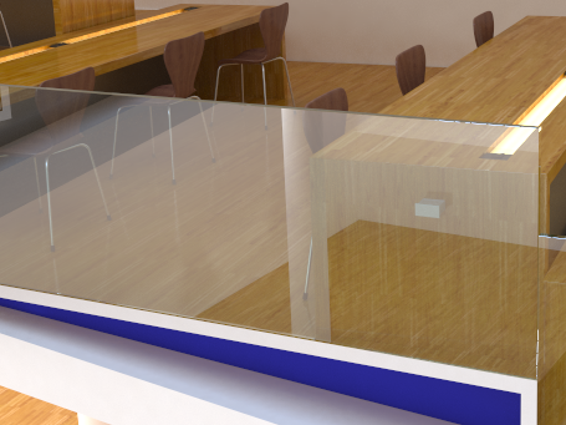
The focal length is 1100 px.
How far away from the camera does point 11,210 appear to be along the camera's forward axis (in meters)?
4.13

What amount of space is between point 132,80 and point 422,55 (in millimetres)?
2494

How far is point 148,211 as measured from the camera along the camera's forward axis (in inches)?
151

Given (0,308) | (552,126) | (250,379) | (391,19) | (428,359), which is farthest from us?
(391,19)

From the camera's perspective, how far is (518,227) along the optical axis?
10.4ft

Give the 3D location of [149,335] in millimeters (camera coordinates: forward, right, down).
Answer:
(4228, -494, 456)

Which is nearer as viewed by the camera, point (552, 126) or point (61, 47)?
point (552, 126)

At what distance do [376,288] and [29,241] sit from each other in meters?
1.40

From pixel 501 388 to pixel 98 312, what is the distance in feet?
4.96

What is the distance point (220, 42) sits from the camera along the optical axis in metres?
7.27

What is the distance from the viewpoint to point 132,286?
396cm

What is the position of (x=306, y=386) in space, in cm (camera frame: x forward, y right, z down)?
(399, 9, 62)

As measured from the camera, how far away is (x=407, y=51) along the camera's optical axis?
478 centimetres

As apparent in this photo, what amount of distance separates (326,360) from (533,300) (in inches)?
37.6

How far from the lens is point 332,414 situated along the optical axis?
3821mm

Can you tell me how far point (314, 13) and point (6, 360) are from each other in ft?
15.4

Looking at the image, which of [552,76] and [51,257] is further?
[552,76]

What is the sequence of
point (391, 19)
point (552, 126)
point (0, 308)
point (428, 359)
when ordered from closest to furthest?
point (428, 359) < point (552, 126) < point (0, 308) < point (391, 19)

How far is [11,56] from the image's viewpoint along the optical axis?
5636 millimetres

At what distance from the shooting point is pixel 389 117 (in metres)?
3.27

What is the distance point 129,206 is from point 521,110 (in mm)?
1449

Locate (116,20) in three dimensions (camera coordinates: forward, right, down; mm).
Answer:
(6693, -1007, -1161)

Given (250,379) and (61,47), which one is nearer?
(250,379)
